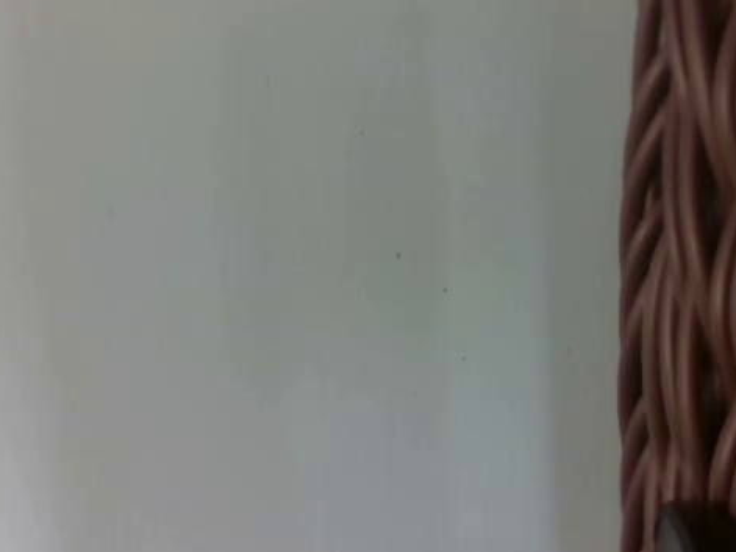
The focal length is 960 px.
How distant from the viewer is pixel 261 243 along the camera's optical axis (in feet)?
0.719

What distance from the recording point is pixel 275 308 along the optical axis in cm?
22.2

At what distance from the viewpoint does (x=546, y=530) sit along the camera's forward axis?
0.258m

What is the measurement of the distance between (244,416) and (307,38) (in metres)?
0.088

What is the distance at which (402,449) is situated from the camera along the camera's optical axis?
23.8 centimetres

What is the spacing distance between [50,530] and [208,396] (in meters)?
0.043

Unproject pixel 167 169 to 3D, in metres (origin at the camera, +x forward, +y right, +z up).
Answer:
(0.210, -0.043, 0.023)

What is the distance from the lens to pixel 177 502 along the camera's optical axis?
0.706ft

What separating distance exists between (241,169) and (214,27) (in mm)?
31

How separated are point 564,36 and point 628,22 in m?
0.021

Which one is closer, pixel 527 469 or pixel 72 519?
pixel 72 519

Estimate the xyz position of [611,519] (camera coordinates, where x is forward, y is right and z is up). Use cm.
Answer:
(26.7, 6.8, -6.8)

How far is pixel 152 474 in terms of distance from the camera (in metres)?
0.212

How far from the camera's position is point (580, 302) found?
0.255 m

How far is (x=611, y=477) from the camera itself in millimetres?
267

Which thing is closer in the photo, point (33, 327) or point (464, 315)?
point (33, 327)

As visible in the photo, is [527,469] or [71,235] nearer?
[71,235]

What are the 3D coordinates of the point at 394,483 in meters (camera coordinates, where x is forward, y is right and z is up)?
(0.238, 0.007, -0.052)

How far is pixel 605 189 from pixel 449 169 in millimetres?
47

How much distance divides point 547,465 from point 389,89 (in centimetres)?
10.8

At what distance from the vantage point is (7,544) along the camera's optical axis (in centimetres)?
20.1
